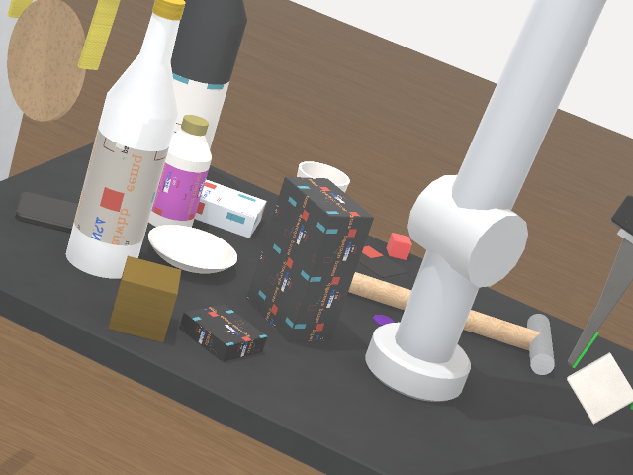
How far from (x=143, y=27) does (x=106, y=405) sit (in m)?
2.705

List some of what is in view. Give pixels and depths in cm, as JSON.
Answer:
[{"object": "bowl", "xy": [192, 248], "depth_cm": 160.1}, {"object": "box", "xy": [229, 209], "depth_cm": 167.7}]

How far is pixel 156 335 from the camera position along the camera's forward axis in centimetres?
138.6

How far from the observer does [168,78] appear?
142.0cm

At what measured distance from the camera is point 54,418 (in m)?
2.709

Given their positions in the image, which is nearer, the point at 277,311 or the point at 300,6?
the point at 277,311

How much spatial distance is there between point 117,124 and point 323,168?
381mm

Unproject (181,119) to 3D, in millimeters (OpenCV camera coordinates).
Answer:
(-162, -142, 1681)

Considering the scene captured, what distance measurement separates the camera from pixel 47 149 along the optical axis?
153.72 inches

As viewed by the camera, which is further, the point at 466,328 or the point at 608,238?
the point at 608,238

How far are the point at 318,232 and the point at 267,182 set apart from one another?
2765mm

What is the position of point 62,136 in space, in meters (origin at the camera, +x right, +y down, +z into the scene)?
(-0.732, -0.293, 4.030)

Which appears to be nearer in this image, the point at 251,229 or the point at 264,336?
the point at 264,336

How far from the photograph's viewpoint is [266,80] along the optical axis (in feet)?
16.765

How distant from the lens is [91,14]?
17.062 ft

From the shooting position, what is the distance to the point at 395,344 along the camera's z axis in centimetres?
146.2

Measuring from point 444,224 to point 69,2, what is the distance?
409.6 centimetres

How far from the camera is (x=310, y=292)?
1.452 metres
